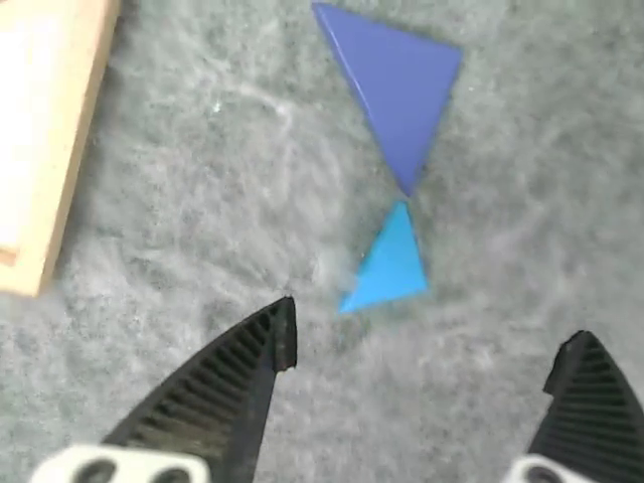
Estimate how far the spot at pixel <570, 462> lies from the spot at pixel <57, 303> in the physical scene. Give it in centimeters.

17

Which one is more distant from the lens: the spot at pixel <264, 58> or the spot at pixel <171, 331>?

spot at pixel <171, 331>

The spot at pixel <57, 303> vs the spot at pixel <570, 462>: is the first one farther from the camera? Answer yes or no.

yes

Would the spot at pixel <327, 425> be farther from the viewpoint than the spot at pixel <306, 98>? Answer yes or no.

yes

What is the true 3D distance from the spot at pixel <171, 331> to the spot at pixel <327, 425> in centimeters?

8

